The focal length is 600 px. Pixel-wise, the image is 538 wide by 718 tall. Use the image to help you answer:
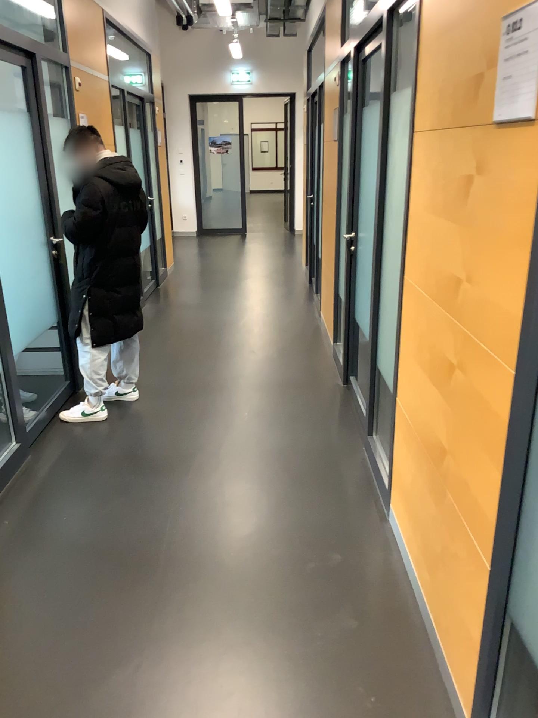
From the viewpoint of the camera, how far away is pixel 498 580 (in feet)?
4.50

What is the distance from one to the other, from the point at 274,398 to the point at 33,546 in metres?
1.81

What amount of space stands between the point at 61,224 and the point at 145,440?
1334 mm

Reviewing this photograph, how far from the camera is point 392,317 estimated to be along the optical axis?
7.84ft

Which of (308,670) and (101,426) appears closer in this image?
(308,670)

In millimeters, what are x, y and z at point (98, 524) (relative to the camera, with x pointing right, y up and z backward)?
(-734, -749, -2574)

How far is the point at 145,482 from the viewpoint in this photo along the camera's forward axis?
2900 millimetres

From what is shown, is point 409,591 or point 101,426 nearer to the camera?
point 409,591

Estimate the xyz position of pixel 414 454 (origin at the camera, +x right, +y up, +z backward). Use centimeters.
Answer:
(52, -37, -211)

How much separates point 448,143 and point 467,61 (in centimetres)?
23

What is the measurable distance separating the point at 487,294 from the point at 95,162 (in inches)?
105

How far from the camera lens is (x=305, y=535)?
98.0 inches

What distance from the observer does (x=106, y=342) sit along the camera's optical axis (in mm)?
3633

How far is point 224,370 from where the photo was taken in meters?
4.36

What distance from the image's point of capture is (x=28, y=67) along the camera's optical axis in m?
3.33

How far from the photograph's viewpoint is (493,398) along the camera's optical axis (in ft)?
4.38

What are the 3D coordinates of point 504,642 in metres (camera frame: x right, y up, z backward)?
(0.57, -0.71, -1.45)

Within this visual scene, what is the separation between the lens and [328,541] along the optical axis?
96.3 inches

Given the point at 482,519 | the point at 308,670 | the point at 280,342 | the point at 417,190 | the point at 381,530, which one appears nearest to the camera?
the point at 482,519

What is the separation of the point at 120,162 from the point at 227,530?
214cm

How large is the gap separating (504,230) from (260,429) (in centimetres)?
234

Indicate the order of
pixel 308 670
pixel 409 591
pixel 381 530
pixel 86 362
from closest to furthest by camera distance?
pixel 308 670 < pixel 409 591 < pixel 381 530 < pixel 86 362
